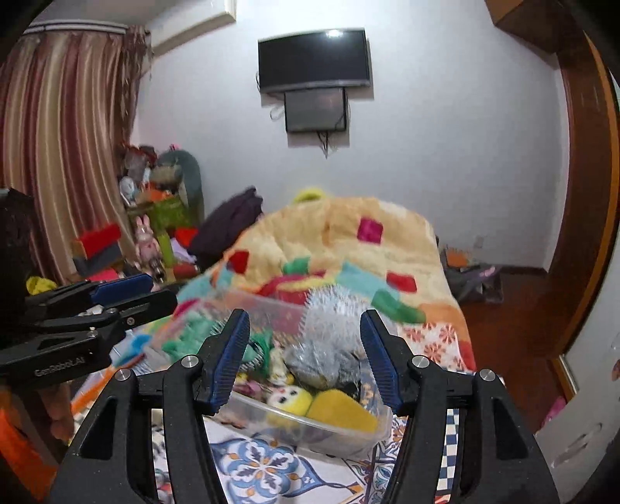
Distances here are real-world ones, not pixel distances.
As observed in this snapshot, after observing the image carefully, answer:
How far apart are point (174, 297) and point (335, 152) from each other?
152.8 centimetres

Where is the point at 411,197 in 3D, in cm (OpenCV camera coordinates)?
(72.8, -40.3, 146.6)

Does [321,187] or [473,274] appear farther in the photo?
[321,187]

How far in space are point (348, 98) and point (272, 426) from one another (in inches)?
64.34

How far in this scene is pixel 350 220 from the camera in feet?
2.63

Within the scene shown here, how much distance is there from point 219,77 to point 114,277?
1553 mm

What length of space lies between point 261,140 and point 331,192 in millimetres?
617

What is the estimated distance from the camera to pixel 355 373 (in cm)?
23.9

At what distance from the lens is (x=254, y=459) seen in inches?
6.75

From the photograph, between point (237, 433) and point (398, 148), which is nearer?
point (237, 433)

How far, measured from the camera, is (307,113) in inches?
51.60

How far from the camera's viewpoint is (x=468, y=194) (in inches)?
52.49

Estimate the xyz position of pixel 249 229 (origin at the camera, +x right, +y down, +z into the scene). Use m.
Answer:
(-0.211, -0.109, 0.922)

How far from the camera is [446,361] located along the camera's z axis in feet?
1.09

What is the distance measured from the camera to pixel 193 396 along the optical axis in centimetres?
6.3

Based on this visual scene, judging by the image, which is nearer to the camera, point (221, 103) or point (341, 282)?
point (341, 282)

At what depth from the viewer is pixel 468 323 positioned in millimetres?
1081
